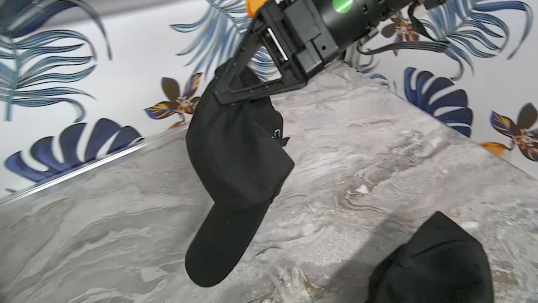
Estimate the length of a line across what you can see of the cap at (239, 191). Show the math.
True size ≈ 13.9 cm
Opposite edges: (239, 102), (239, 260)
Size in the image = 260 - 102 = 158 px
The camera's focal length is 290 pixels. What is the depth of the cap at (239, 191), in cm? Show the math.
Depth = focal length * true size / size in the image = 290 * 13.9 / 158 = 25.5 cm
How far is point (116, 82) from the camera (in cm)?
49.6
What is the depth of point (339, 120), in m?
0.644
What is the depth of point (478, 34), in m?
0.603
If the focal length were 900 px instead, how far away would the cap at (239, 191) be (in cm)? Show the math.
Depth = focal length * true size / size in the image = 900 * 13.9 / 158 = 79.2 cm
